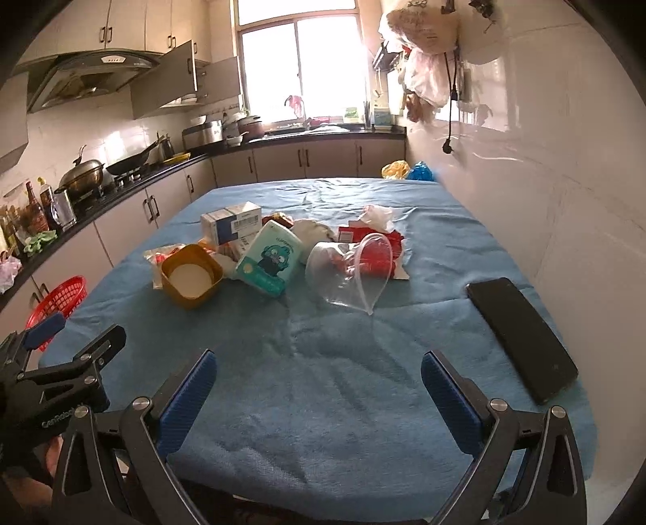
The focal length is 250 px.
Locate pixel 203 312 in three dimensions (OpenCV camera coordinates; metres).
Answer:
(-0.131, 0.038, 0.258)

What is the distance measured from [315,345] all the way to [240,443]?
10.7 centimetres

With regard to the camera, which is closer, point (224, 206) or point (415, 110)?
point (224, 206)

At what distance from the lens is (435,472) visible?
0.364 ft

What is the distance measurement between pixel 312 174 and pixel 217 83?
4.718ft

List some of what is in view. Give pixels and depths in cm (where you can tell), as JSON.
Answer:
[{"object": "black phone", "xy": [521, 335], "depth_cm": 18.1}, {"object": "teal tissue pack", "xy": [270, 258], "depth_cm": 26.7}, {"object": "clear plastic bag", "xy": [351, 270]}]

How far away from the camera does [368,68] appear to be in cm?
145.8

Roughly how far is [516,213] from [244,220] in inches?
21.93

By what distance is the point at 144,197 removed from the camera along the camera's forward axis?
40.40 inches

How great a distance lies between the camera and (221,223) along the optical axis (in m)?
0.28

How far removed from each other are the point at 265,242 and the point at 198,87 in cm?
252.2

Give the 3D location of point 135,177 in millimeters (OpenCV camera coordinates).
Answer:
(-1107, -610, 1097)

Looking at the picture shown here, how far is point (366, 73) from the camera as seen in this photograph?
149.8cm

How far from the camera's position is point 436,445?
0.13 meters

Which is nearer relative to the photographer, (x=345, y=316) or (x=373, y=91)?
(x=345, y=316)

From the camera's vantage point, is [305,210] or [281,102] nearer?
[305,210]

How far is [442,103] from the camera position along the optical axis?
0.62 m

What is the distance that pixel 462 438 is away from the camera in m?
0.06
